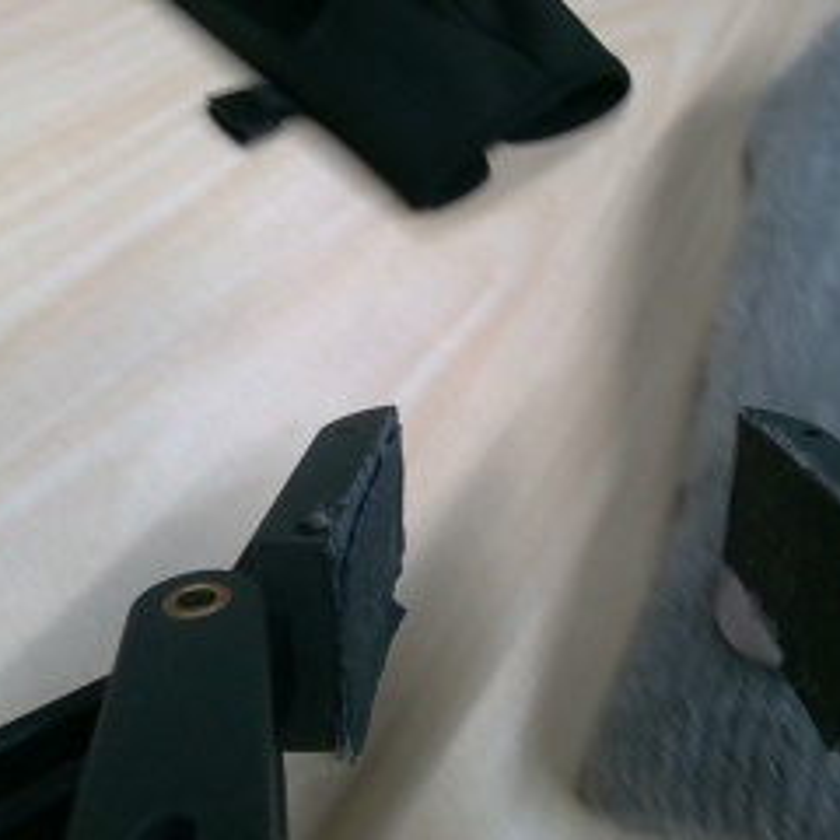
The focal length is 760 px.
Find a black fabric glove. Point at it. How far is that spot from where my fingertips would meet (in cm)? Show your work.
Where the fingertips would meet: at (565, 470), depth ~ 11.4 cm
Black fabric glove: at (432, 78), depth ~ 17.6 cm
Forward = object depth - fingertip depth = 17.6 - 11.4 = 6.2 cm
Right of the fingertips ~ -2.6 cm
Down from the fingertips ~ -8.7 cm
Straight-line distance = sqrt(forward**2 + right**2 + down**2) = sqrt(6.2**2 + (-2.6)**2 + (-8.7)**2) = 11.0 cm
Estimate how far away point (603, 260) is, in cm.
19.0
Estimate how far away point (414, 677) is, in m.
0.13
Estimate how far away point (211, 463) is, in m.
0.14
